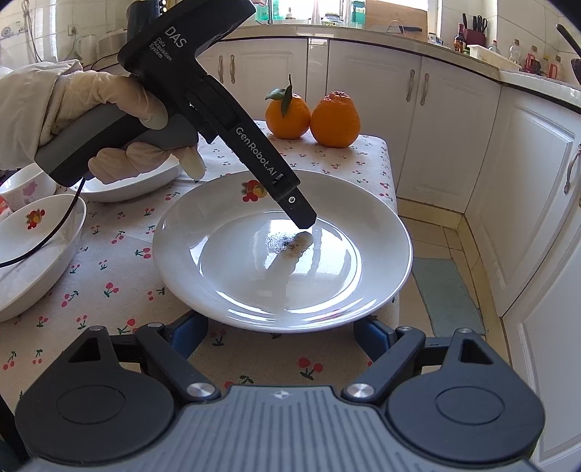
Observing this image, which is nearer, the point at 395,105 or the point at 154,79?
the point at 154,79

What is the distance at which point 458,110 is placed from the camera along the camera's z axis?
0.837 metres

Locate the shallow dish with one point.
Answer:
(134, 183)

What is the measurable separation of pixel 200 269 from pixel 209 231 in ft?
0.121

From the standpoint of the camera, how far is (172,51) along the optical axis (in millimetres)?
111

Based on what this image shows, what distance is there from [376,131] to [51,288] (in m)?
1.189

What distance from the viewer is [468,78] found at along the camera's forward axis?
0.728m

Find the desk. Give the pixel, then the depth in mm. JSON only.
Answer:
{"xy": [108, 290], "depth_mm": 173}

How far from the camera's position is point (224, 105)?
0.131m

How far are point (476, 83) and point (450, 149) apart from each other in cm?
33.8

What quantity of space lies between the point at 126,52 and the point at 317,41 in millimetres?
1075

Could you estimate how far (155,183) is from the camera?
0.263 m

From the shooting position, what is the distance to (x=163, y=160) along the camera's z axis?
0.564 ft

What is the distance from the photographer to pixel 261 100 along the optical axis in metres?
1.094

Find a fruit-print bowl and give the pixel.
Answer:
[39,272]

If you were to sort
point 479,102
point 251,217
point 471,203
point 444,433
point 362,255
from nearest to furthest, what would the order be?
point 444,433 < point 362,255 < point 251,217 < point 479,102 < point 471,203

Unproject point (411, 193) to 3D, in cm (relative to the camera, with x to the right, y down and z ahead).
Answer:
(61.5, -26.6, 116.1)

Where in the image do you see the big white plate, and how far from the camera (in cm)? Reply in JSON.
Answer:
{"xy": [283, 250], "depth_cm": 18.1}

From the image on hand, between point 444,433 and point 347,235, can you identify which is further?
point 347,235

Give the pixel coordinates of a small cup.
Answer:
(21, 187)

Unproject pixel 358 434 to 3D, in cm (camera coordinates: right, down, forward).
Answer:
(1.5, 3.6, 4.2)

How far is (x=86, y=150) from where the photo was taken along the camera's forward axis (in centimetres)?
13.8
